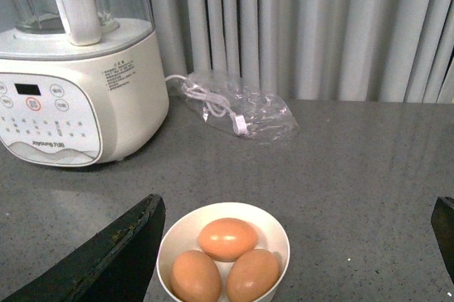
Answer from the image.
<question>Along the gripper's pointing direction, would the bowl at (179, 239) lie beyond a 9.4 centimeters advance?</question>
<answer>yes</answer>
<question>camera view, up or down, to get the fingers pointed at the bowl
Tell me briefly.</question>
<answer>Shift down.</answer>
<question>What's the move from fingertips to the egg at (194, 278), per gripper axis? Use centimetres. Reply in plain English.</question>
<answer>6.9 centimeters left, 17.7 centimeters down and 10.2 centimeters forward in the gripper frame.</answer>
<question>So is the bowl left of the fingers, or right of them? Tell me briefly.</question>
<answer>Going by the photo, left.</answer>
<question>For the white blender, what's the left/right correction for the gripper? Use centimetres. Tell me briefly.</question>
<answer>It's 22.4 centimeters left.</answer>
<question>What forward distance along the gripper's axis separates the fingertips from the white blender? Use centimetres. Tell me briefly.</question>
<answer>28.2 centimeters or so.</answer>
